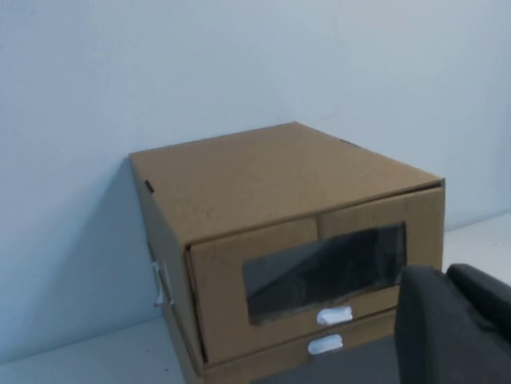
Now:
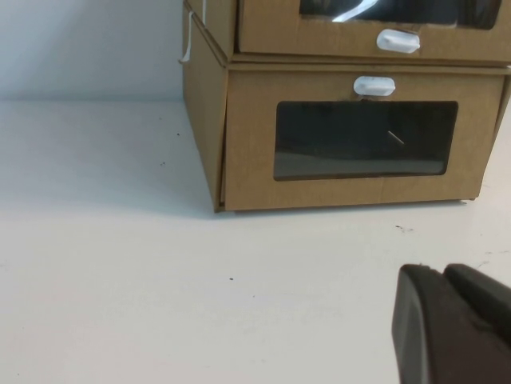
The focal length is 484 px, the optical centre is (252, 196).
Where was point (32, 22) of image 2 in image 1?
[17, 296]
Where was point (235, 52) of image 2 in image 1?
[205, 363]
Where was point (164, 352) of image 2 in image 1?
out of view
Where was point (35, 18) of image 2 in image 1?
[19, 291]
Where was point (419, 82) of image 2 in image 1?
[360, 330]
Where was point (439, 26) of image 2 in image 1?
[363, 292]
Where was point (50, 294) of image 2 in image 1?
out of view
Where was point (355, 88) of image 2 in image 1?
[310, 351]
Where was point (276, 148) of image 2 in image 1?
out of view
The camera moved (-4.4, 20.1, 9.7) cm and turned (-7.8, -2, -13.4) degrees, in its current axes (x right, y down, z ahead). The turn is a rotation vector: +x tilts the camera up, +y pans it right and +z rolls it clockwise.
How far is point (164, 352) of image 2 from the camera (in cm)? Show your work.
In image 1: out of view, so can't triangulate
Estimated depth ≈ 31.9 cm
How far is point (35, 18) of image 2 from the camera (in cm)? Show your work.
In image 1: (19, 291)
Lens distortion: small
With the camera's turn undone = (19, 291) rotated by (7.8, 2, 13.4) degrees = (34, 171)
Disparity in y = 171 - 18 = 153 px
Pixels from centre = 171 - 196 = -25 px
Depth = (focal length × move down - pixels from centre × move ahead) / disparity = (484 × 20.1 - (-25) × 9.7) / 153 = (9728.4 - (-242.5)) / 153 = 9970.9 / 153 = 65.2 cm
